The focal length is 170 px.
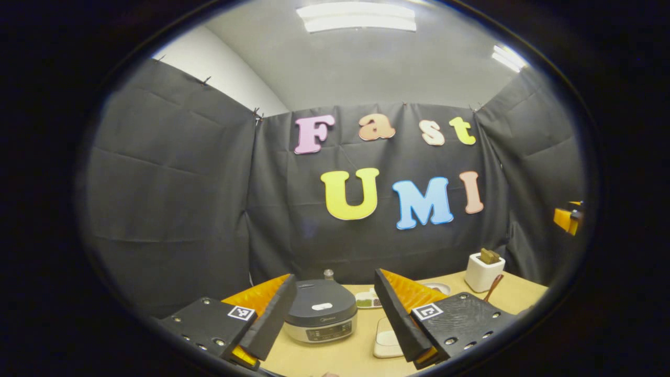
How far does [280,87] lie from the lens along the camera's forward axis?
86.30 inches

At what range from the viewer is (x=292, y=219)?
97.5 cm

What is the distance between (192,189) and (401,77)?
281.8cm

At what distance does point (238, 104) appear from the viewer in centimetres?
100.6

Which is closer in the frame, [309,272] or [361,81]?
[309,272]

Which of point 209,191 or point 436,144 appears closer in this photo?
point 209,191

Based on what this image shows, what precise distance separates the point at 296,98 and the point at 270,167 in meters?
2.275

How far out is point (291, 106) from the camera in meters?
2.783

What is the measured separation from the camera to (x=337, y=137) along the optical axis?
42.64 inches

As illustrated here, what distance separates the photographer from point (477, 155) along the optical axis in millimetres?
874

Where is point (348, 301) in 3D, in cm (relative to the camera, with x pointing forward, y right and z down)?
(33.9, 3.4, 32.5)

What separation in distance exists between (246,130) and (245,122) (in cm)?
8.3

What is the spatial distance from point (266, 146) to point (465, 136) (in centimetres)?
151.9

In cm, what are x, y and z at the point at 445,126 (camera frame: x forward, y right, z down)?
(97.8, 82.7, -54.3)

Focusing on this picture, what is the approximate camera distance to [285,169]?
41.85 inches

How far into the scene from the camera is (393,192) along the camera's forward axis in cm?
94.0

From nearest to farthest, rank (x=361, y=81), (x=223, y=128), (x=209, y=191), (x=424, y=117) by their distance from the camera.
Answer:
1. (x=209, y=191)
2. (x=223, y=128)
3. (x=424, y=117)
4. (x=361, y=81)

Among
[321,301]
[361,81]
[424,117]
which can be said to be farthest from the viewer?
[361,81]

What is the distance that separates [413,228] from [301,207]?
2.227ft

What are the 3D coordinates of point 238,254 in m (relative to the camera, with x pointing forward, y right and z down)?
(0.845, -0.606, 0.456)

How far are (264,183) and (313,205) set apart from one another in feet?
1.272

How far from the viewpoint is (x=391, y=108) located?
1.095 m

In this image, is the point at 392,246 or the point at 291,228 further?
the point at 291,228
